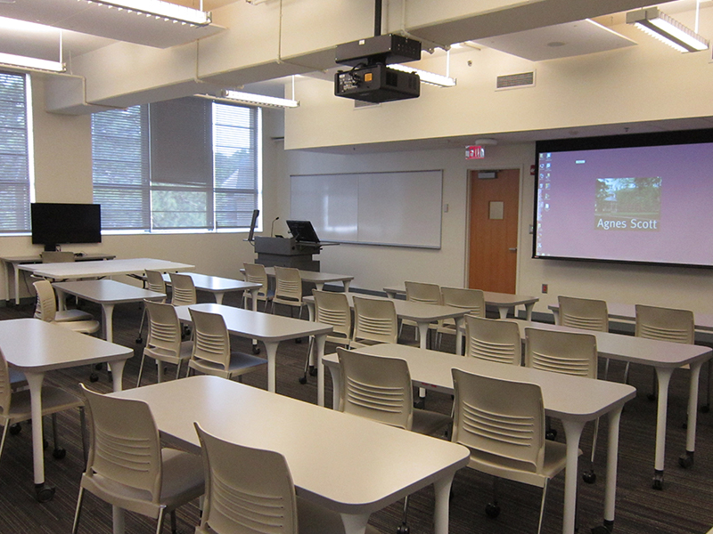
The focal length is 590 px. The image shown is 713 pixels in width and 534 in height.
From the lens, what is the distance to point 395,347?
360 centimetres

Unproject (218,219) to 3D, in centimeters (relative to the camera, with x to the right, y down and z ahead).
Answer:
(-274, -95, 1182)

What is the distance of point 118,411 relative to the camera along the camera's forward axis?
2196 millimetres

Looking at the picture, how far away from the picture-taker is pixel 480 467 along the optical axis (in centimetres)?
263

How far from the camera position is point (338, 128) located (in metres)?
9.13

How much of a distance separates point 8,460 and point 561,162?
7032 millimetres

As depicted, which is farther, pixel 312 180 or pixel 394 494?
pixel 312 180

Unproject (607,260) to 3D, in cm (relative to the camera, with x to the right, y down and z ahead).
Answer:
(330, -9, 769)

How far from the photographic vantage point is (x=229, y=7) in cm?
607

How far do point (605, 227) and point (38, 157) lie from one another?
8510 mm

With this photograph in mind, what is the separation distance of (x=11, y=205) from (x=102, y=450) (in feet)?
27.2

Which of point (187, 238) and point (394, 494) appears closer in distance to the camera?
point (394, 494)

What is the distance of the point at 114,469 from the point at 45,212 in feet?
26.9

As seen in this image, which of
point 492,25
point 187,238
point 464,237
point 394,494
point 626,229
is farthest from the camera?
point 187,238

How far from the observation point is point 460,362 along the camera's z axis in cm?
328

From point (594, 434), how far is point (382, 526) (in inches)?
57.1

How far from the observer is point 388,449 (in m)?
2.04

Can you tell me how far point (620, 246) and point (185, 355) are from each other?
5.71 m

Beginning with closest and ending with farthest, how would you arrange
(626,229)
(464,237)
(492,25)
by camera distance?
(492,25), (626,229), (464,237)

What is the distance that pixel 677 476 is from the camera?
11.9 feet

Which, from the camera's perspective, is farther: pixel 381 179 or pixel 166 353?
pixel 381 179

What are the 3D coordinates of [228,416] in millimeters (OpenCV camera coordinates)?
(-510, 596, 2372)

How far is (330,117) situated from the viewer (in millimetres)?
9238
